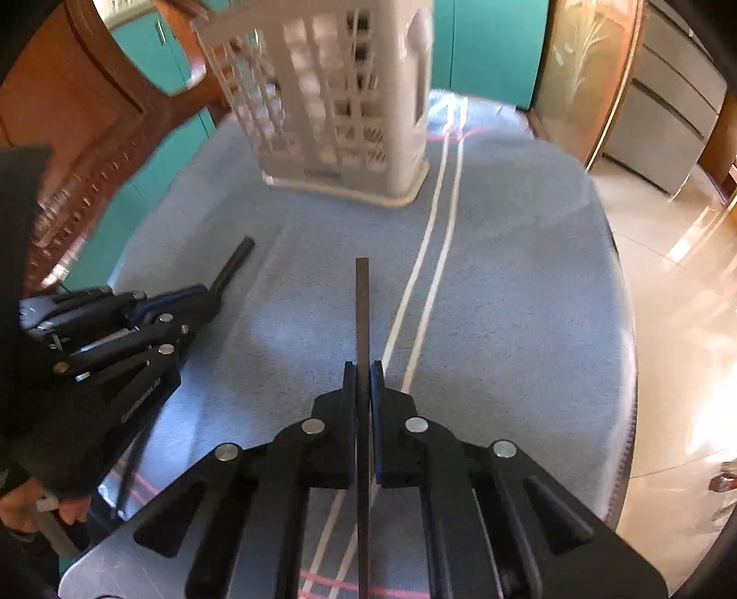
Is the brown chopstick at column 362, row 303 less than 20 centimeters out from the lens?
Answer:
Yes.
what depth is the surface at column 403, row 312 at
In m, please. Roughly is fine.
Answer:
0.15 meters.
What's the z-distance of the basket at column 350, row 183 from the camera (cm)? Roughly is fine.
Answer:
18 centimeters.
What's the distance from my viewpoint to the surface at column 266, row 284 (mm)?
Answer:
161 millimeters.
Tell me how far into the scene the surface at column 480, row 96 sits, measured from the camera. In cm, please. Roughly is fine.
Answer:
108 centimeters.
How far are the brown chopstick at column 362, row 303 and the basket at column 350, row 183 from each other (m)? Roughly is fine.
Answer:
0.09 meters.
